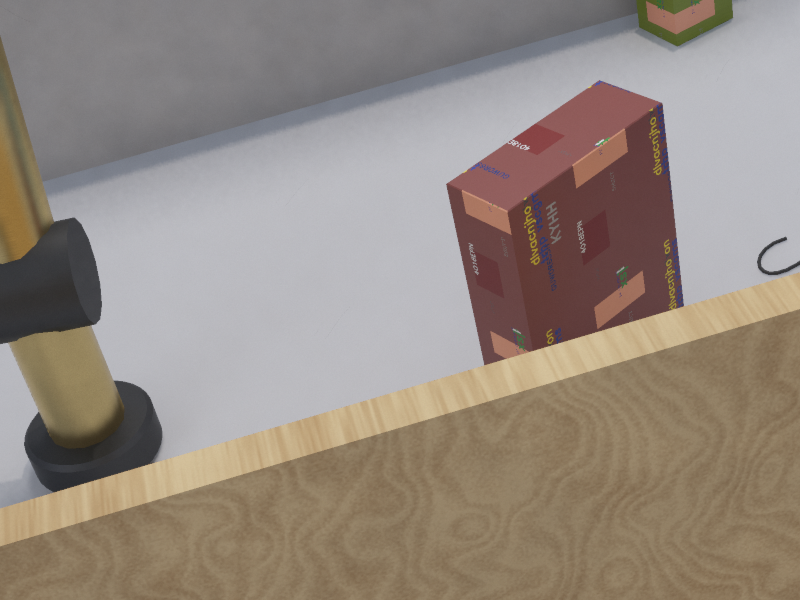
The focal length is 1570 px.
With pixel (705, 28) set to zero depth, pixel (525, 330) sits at -0.49 metres.
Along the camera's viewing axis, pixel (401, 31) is 1.64 metres out.
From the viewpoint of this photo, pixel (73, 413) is 1.23 metres away.
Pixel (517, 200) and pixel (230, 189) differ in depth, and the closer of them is pixel (517, 200).
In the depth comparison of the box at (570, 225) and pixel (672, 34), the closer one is the box at (570, 225).
